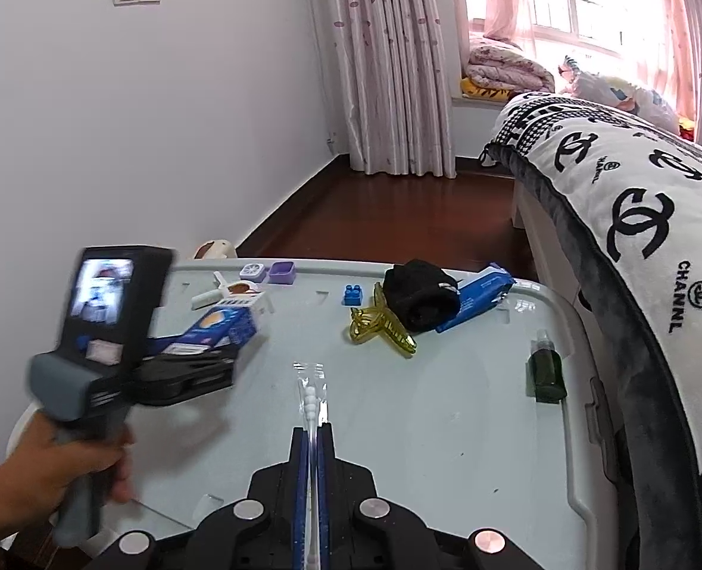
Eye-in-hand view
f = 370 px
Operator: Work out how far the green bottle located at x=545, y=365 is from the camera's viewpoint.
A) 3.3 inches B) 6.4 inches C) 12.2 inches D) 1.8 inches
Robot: C)
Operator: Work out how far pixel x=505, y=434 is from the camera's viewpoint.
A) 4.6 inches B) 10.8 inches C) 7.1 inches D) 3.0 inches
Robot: B)
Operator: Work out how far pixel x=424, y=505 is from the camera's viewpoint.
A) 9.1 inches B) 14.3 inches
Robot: A)
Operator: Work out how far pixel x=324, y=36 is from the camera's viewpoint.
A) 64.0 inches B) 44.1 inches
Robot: A)
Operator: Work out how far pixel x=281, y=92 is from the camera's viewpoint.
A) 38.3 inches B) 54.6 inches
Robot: B)
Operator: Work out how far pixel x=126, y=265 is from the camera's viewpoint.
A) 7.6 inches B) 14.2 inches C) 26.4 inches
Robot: A)
